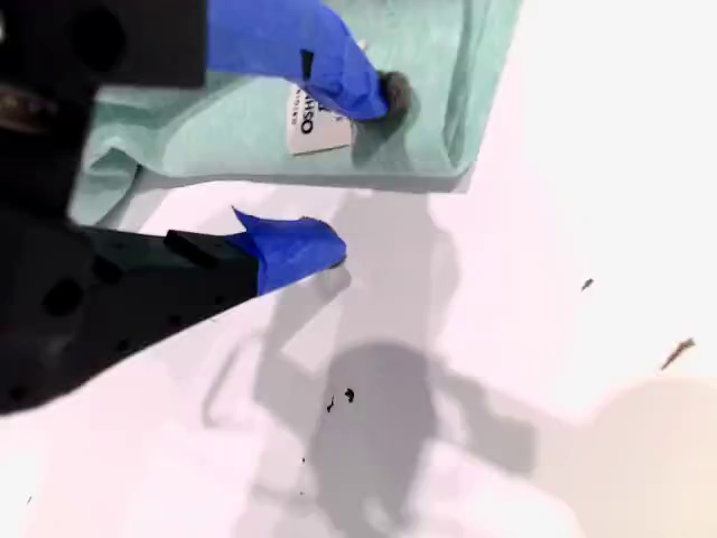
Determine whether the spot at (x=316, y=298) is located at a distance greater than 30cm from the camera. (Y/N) N.
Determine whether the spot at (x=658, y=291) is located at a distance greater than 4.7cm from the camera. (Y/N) Y.
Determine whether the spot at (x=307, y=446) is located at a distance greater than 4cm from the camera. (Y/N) Y.
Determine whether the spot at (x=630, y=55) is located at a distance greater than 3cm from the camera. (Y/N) Y.
